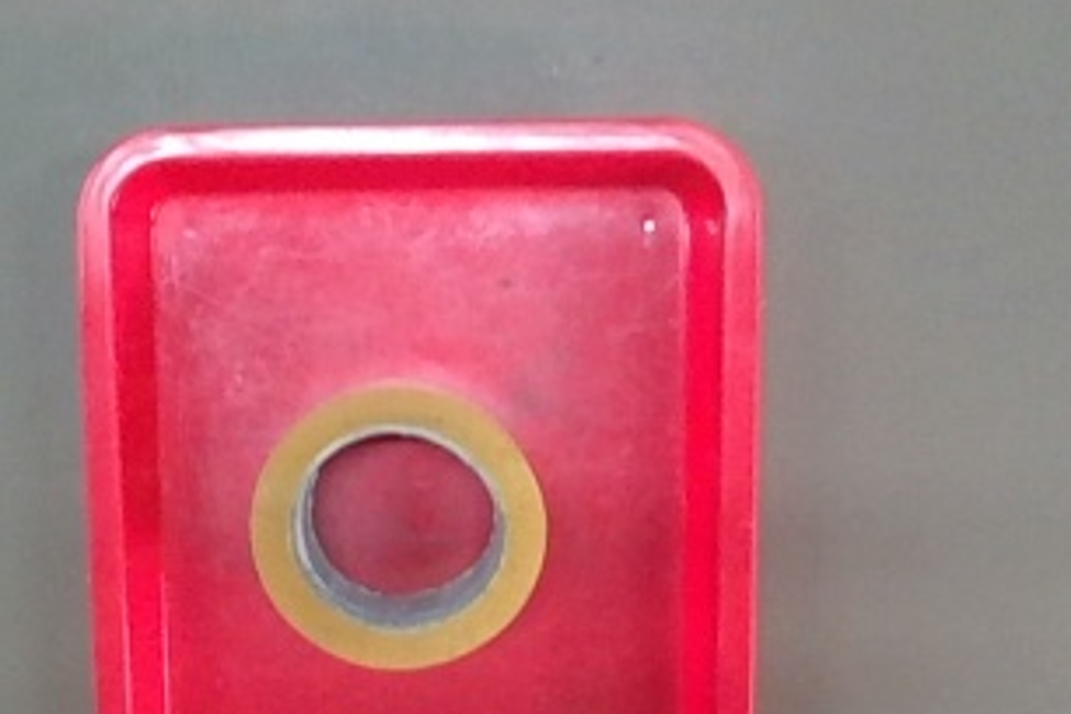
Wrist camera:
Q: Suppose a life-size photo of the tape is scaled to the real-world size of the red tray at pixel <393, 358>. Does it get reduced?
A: no
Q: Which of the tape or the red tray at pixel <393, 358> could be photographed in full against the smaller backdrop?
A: the tape
